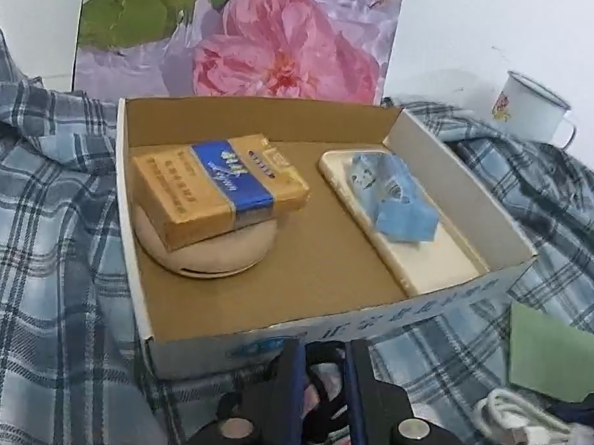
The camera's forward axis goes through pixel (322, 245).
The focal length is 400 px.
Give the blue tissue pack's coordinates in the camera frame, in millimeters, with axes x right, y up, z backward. (39, 43, -259)
